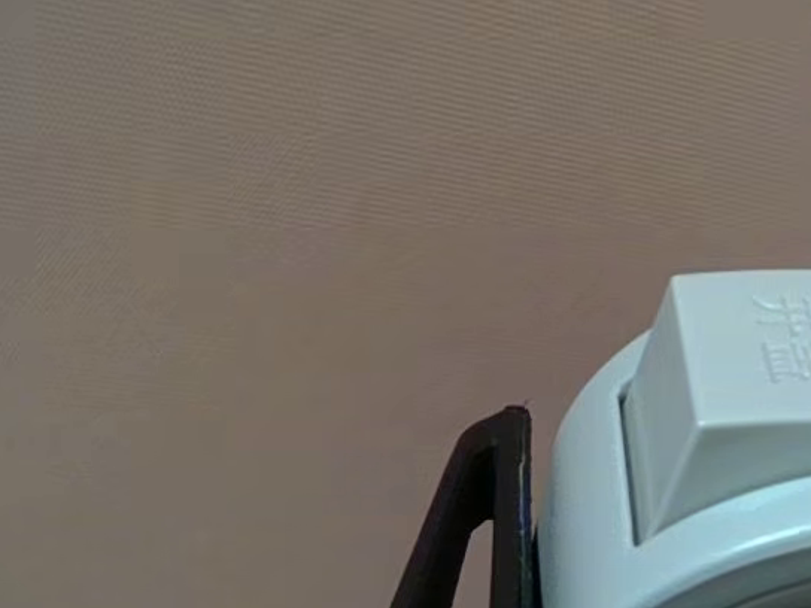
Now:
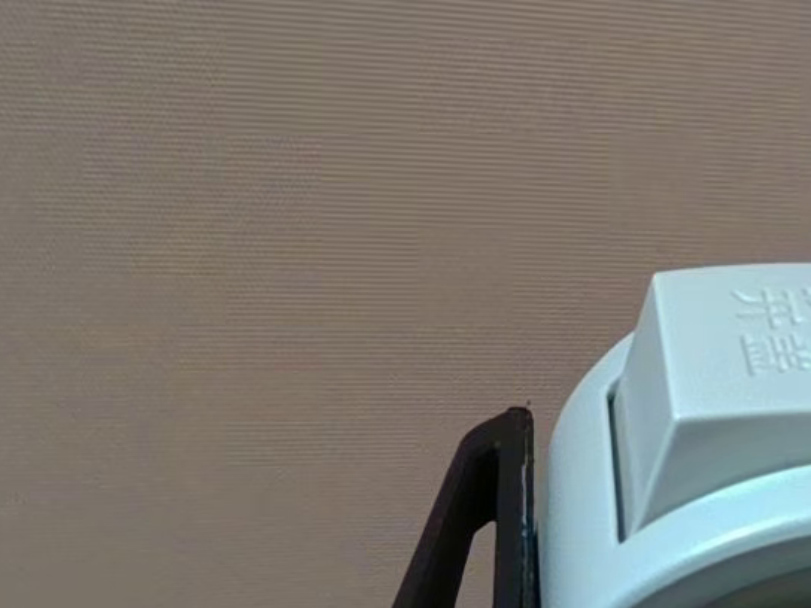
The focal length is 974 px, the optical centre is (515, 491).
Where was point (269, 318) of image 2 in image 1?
[111, 65]
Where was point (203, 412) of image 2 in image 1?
[20, 169]
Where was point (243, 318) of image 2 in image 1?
[79, 59]
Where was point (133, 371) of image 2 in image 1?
out of view
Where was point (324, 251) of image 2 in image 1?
out of view
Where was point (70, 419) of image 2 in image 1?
out of view
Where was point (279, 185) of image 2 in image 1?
out of view
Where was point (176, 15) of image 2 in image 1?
out of view
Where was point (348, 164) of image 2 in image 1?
out of view
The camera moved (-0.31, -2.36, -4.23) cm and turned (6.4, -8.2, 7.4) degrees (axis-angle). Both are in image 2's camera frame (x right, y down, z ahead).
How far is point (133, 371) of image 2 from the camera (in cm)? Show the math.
Match in image 1: out of view, so can't triangulate
Estimated depth ≈ 46.1 cm
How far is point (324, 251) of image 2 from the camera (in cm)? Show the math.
Match in image 1: out of view, so can't triangulate
Estimated depth ≈ 44.8 cm
